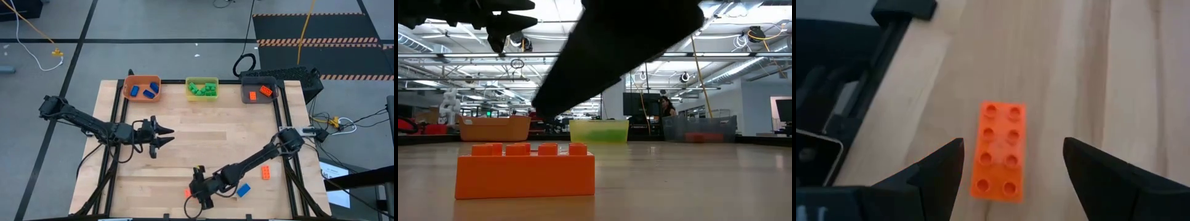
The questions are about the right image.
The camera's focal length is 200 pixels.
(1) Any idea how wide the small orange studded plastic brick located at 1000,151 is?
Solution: 0.032 m
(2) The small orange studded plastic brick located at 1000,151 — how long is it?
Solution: 0.063 m
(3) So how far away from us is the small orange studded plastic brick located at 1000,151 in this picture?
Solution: 0.128 m
